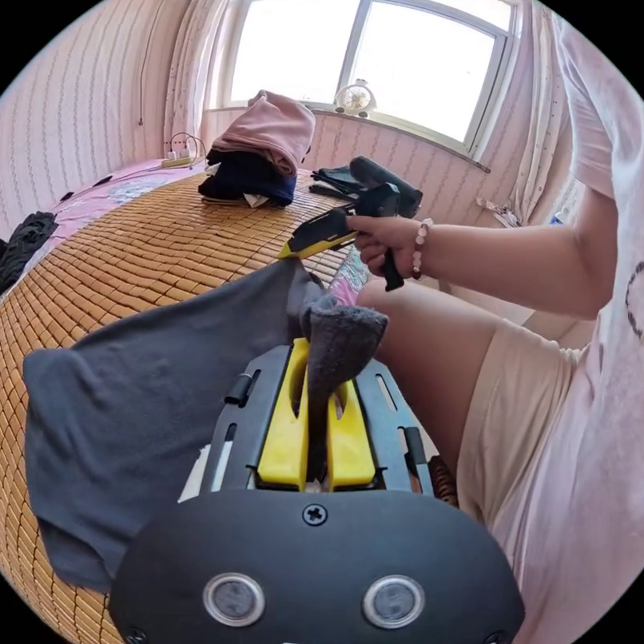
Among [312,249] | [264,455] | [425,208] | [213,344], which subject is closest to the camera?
[264,455]

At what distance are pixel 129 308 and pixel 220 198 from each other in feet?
1.320

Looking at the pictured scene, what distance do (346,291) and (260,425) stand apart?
314 mm

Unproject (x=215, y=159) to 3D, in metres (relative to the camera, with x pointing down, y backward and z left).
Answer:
(-0.427, -0.462, 0.276)

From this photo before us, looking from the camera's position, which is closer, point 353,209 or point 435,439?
point 435,439

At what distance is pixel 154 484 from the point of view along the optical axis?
0.124 metres

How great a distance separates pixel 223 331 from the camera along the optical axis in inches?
9.66

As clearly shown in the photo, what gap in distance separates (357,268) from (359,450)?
0.394 m

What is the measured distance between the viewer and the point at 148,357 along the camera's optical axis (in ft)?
0.666

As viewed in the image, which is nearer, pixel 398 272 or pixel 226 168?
pixel 398 272

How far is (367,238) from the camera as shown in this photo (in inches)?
10.27

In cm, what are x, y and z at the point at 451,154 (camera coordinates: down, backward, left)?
(-105.1, -103.4, -78.7)

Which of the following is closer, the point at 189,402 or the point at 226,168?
the point at 189,402

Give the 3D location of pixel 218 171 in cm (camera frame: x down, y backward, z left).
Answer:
(-38.7, -46.8, 26.2)

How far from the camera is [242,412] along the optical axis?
7.4 cm

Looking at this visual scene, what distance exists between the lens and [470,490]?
14.9 cm

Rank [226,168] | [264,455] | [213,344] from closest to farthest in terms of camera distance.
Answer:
[264,455] → [213,344] → [226,168]

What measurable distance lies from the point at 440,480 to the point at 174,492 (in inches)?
10.41

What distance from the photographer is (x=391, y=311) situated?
0.956 ft

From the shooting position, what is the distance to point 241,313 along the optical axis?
265 millimetres

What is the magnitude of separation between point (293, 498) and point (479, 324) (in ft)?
0.800

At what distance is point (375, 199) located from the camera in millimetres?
238

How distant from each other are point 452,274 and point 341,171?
0.741 m
